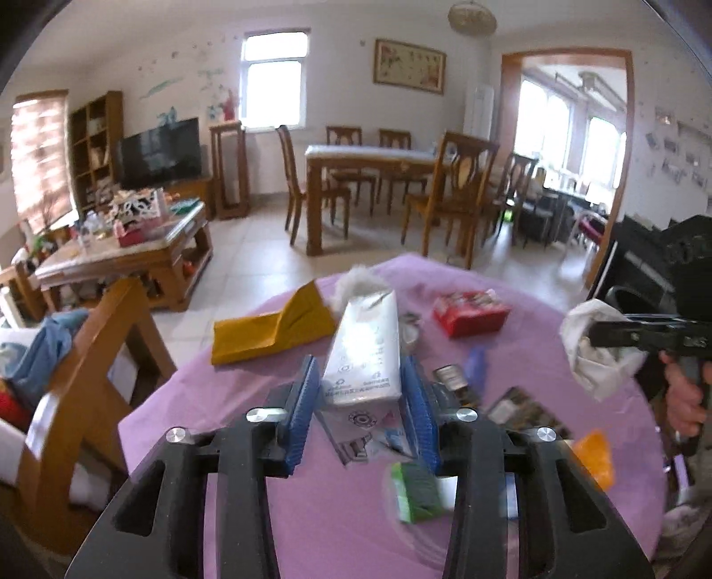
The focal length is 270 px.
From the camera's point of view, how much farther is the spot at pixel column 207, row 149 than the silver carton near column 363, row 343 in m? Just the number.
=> 2.3
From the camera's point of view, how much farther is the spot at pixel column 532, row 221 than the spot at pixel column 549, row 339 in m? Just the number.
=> 2.2
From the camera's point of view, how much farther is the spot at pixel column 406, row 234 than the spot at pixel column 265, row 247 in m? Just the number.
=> 0.3
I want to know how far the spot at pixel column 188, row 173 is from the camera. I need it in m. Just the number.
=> 2.5
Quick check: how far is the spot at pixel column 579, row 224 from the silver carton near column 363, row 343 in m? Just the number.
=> 3.3
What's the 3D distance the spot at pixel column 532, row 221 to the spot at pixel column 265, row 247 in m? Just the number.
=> 2.8
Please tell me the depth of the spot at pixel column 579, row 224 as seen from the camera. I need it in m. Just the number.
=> 2.2
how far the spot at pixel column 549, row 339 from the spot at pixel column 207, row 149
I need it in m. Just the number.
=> 3.4
